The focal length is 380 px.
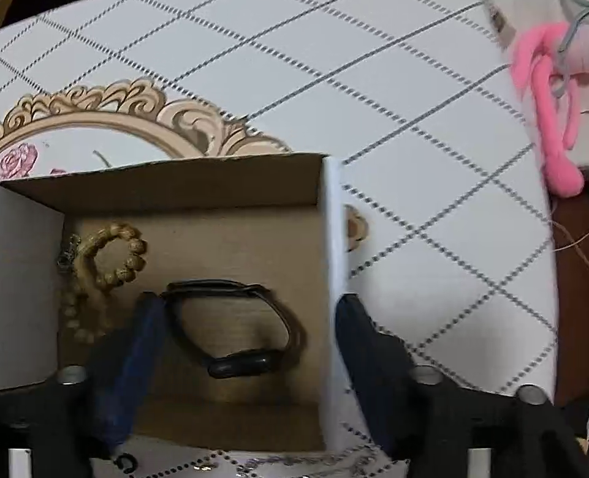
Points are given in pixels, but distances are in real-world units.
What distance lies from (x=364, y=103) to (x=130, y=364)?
0.20m

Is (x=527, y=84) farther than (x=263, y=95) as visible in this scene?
Yes

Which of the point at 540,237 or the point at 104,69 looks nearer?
the point at 540,237

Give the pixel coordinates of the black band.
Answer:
(231, 328)

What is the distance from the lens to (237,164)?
0.16 meters

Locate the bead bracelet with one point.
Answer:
[104,273]

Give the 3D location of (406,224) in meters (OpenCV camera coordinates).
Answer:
(0.066, -0.008, 0.215)

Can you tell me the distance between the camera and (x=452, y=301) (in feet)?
0.68

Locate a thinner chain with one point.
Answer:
[299, 467]

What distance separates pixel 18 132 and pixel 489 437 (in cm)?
34.3

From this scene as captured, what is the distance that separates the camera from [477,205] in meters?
0.21

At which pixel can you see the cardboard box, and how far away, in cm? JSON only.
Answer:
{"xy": [152, 278], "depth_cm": 21.3}

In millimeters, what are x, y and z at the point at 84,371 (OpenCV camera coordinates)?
(-48, 33, 76)

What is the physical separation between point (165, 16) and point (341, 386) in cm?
28.4

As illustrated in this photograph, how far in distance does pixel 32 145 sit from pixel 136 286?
0.15 meters

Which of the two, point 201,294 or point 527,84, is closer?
point 201,294

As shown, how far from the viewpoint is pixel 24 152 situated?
23.5 centimetres

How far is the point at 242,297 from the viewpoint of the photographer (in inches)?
8.22

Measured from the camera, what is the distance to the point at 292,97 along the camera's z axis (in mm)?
231

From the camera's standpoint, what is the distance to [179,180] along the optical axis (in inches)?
6.80

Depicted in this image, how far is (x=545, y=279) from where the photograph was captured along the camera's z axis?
20.4cm
